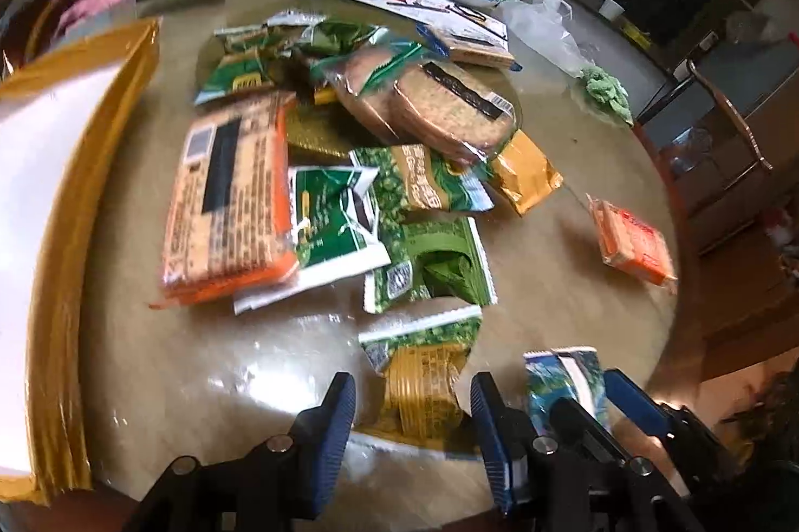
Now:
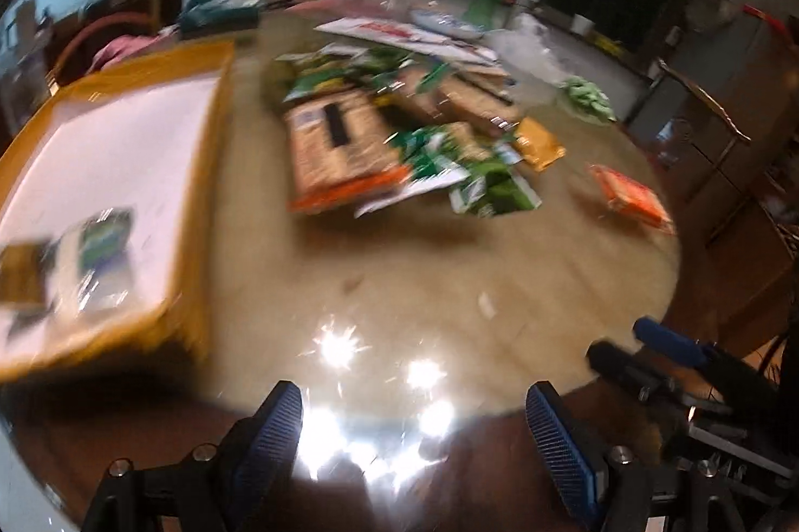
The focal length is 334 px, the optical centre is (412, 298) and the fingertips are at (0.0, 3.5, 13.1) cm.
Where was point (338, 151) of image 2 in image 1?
[207, 221]
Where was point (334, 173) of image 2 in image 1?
[196, 263]
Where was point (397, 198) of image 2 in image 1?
[286, 293]
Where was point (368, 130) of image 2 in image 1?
[253, 183]
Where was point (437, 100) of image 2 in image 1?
[390, 106]
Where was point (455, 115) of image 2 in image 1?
[411, 132]
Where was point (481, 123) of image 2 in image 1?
[446, 146]
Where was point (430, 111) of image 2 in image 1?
[379, 120]
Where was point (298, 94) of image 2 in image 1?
[209, 96]
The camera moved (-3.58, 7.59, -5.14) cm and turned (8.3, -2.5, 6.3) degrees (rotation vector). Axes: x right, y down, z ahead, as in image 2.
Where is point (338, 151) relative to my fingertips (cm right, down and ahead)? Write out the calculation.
Match in image 1: (207, 221)
Lens distortion: noticeable, but triangulation still works here
Corrected for the turn = (207, 221) rotated by (-8.3, 2.5, -6.3) degrees = (226, 293)
Disparity in y = 293 − 151 = 142 px
Pixels from centre = 293 − 298 = -5 px
Depth = (focal length × move down − pixels from centre × move ahead) / disparity = (334 × 7.59 − (-5) × (-5.14)) / 142 = (2535.06 − 25.7) / 142 = 2509.36 / 142 = 17.7 cm
Right of the camera ≈ -4.3 cm
Down from the camera ≈ -8.5 cm
Offset = (right, down, depth) − fingertips = (-4.3, -8.5, 17.7) − (0.0, 3.5, 13.1) = (-4.3, -12.0, 4.6) cm
Between the fingers? no
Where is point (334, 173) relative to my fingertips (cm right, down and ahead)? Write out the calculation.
Match in image 1: (196, 263)
Lens distortion: noticeable, but triangulation still works here
Corrected for the turn = (196, 263) rotated by (-8.3, 2.5, -6.3) degrees = (216, 334)
Disparity in y = 334 − 173 = 161 px
Pixels from centre = 334 − 298 = 36 px
Depth = (focal length × move down − pixels from centre × move ahead) / disparity = (334 × 7.59 − 36 × (-5.14)) / 161 = (2535.06 − (-185.04)) / 161 = 2720.1 / 161 = 16.9 cm
Right of the camera ≈ -4.2 cm
Down from the camera ≈ -6.8 cm
Offset = (right, down, depth) − fingertips = (-4.2, -6.8, 16.9) − (0.0, 3.5, 13.1) = (-4.2, -10.3, 3.8) cm
Between the fingers? no
